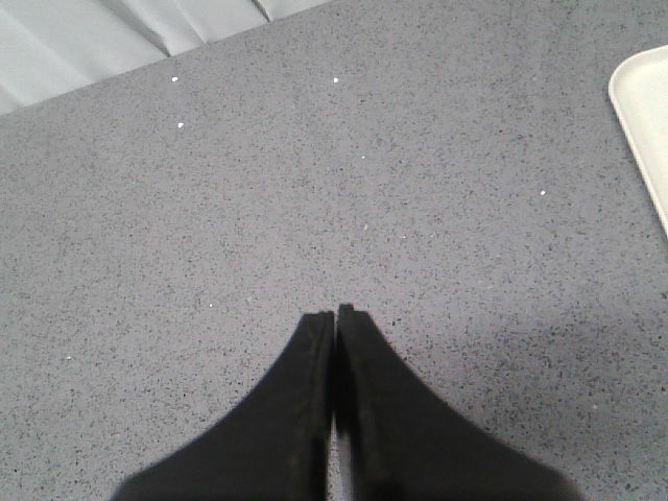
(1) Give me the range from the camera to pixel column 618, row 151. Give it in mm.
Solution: 393
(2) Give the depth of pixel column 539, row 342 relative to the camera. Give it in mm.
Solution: 353
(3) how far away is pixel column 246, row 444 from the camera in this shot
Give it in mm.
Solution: 65
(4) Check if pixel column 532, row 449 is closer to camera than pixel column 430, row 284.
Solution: Yes
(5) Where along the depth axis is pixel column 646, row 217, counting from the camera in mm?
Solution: 365
